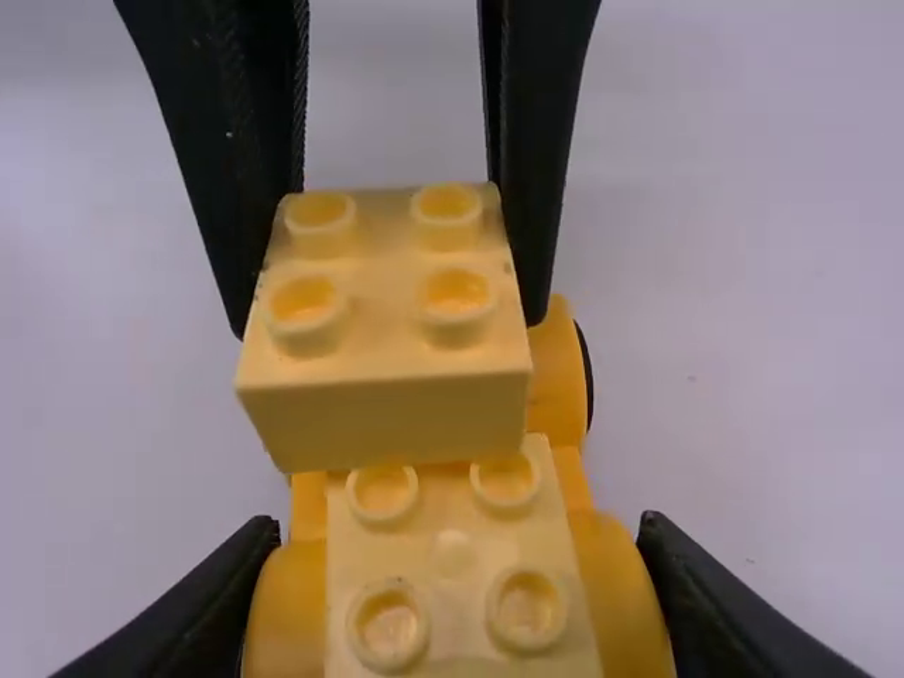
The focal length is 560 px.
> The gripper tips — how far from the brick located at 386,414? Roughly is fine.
4 cm
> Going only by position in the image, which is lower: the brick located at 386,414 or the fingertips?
the fingertips
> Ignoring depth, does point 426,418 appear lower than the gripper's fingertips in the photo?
no
